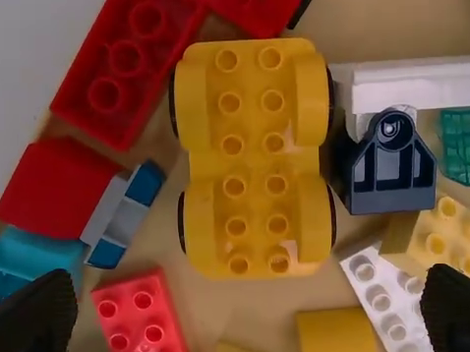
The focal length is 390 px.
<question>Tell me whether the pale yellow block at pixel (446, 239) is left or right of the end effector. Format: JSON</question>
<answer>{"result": "right"}</answer>
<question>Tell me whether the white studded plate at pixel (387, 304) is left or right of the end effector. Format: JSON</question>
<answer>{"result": "right"}</answer>
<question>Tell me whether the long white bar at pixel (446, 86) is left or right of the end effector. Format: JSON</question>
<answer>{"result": "right"}</answer>
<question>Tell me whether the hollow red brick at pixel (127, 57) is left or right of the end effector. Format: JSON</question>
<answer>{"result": "left"}</answer>
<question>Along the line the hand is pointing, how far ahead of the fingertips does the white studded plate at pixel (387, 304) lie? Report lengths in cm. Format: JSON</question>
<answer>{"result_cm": 5.7}</answer>
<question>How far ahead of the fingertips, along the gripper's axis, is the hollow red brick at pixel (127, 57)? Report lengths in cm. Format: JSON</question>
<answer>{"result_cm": 8.1}</answer>
